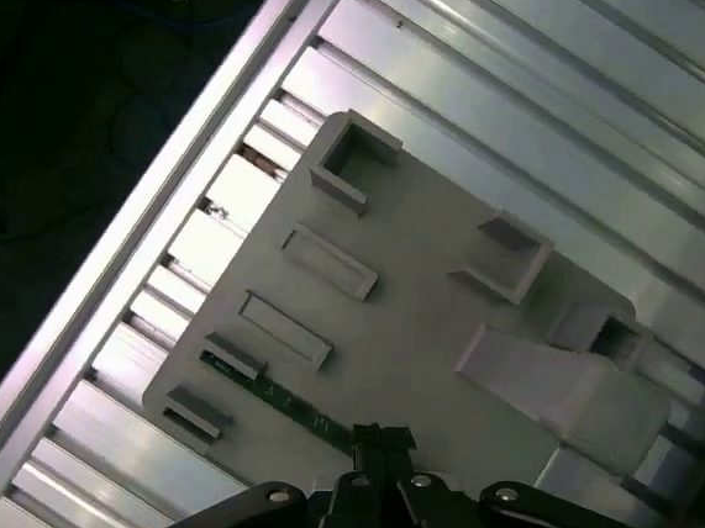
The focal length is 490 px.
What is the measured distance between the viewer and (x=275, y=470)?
0.279m

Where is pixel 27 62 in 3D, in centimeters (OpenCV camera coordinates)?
(-74.7, -46.5, 110.5)

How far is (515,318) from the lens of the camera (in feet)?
0.937

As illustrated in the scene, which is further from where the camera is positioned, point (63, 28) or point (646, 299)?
point (63, 28)

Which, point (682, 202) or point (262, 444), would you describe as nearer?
point (262, 444)

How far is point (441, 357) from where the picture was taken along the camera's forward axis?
0.283 metres

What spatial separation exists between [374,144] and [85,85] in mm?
1112

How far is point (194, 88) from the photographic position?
44.19 inches

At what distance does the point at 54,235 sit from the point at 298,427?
1058mm

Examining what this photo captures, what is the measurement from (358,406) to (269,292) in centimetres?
8.3

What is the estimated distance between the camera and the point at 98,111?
1112 mm

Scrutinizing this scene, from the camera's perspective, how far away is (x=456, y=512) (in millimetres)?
101

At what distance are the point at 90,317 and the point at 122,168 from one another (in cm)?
93.7

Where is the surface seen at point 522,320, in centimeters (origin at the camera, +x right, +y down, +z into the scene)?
(9.9, 3.3, 28.6)

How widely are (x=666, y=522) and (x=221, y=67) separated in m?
0.378

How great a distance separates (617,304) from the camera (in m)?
0.289

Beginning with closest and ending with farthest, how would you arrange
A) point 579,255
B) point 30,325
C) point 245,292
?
1. point 245,292
2. point 579,255
3. point 30,325

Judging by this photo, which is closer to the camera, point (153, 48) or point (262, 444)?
point (262, 444)

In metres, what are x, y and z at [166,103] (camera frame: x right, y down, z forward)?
(-0.430, -0.372, 1.119)

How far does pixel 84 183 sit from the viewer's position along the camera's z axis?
1.107 metres

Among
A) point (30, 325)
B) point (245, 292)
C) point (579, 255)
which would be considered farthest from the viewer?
point (30, 325)

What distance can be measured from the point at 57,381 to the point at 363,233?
0.198 meters

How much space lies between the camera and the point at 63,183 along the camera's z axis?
3.626ft
